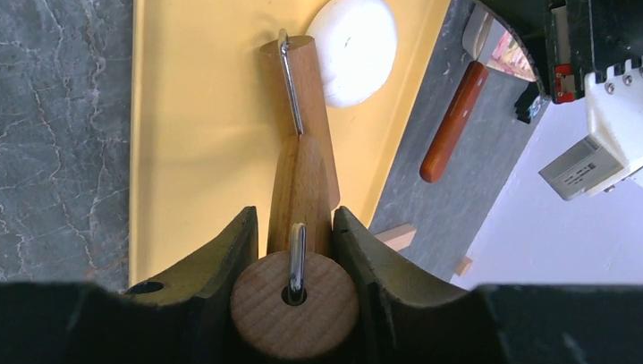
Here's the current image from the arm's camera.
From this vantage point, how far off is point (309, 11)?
About 0.215 m
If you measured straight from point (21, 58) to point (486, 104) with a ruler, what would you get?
About 0.444 m
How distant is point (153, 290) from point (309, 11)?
About 0.187 m
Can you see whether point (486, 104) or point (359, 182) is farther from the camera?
Point (486, 104)
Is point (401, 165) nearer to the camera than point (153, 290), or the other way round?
Point (153, 290)
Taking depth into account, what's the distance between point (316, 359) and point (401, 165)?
About 0.325 m
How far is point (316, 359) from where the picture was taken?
About 0.076 m
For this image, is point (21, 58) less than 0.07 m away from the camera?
No
